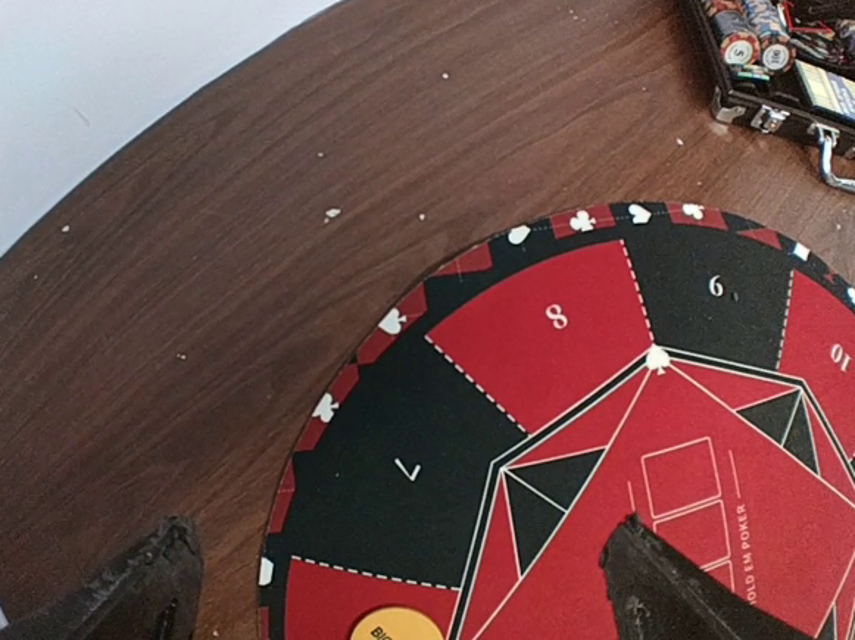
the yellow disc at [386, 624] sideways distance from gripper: Left by 0.8 cm
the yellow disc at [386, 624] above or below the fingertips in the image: Below
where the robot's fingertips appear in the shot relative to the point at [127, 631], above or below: Above
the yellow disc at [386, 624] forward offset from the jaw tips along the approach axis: 6.3 cm
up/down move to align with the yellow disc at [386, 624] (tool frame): Down by 15.2 cm
